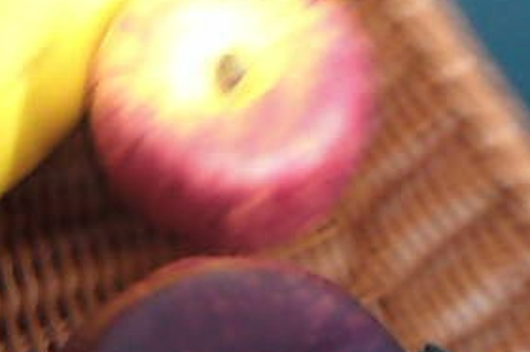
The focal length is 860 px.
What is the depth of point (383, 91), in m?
0.231
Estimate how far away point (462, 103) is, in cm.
21.4
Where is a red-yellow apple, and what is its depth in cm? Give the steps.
Pixel: (233, 72)
Endpoints: (123, 10), (341, 189)
Size in the image = sqrt((341 - 123)^2 + (189 - 10)^2) = 282 px
Real size ≈ 6.6 cm
Depth = focal length * real size / size in the image = 860 * 6.6 / 282 = 20.1 cm
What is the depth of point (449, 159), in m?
0.217
